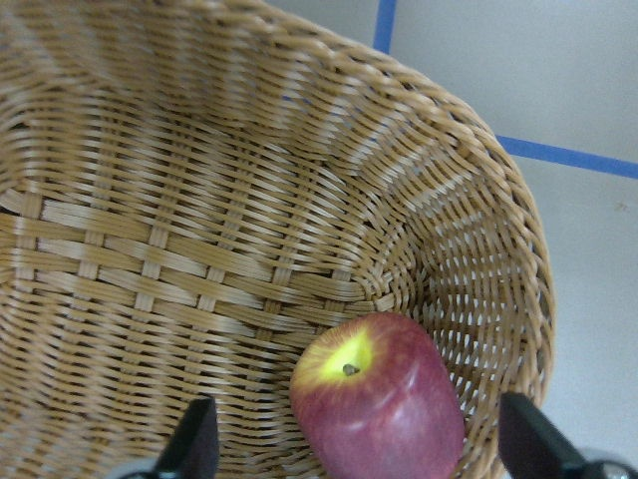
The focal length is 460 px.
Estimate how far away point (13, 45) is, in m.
0.206
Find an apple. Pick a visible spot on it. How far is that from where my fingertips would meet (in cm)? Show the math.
Where the fingertips would meet: pixel (355, 406), depth ≈ 16.0 cm
Apple: pixel (375, 401), depth ≈ 20.7 cm
Forward = object depth - fingertip depth = 20.7 - 16.0 = 4.7 cm
Right of the fingertips ≈ 1.2 cm
Down from the fingertips ≈ 1.5 cm
Distance = √(forward² + right² + down²) = √(4.7² + 1.2² + 1.5²) = 5.1 cm
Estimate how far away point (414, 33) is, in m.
0.272
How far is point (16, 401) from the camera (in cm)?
23.7
